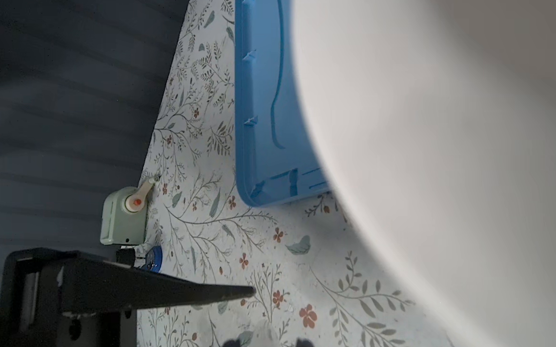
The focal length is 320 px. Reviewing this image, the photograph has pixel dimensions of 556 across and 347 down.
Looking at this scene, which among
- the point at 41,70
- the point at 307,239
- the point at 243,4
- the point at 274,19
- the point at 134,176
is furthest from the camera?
the point at 134,176

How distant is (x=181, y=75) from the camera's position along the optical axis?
520 mm

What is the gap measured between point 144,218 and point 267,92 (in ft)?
1.067

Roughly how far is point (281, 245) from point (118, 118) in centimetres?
45.2

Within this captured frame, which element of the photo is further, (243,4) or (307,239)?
(243,4)

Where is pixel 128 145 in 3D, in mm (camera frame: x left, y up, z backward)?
(287, 51, -607)

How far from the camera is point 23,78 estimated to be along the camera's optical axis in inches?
19.30

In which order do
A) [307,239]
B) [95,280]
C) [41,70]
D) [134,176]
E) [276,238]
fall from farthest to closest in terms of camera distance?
[134,176] → [41,70] → [276,238] → [307,239] → [95,280]

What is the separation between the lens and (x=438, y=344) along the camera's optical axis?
0.174 m

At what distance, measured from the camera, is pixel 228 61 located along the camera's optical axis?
0.408 m

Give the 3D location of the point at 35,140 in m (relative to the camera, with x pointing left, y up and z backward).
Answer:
(0.404, 0.051, -0.521)

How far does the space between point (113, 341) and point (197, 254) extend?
0.746 ft

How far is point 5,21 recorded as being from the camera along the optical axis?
46.0cm

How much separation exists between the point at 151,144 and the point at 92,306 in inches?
19.13

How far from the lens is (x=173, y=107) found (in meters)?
0.526

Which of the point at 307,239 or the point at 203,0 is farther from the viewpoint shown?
the point at 203,0

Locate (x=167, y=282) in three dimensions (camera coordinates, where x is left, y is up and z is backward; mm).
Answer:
(48, -45, -138)

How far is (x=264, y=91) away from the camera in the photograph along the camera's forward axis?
1.074 feet

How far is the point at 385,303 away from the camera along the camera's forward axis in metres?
0.200

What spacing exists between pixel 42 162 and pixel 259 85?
1.435 feet

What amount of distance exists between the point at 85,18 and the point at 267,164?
1.421 feet

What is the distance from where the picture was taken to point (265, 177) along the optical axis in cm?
30.4

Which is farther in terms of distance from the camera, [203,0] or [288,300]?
[203,0]
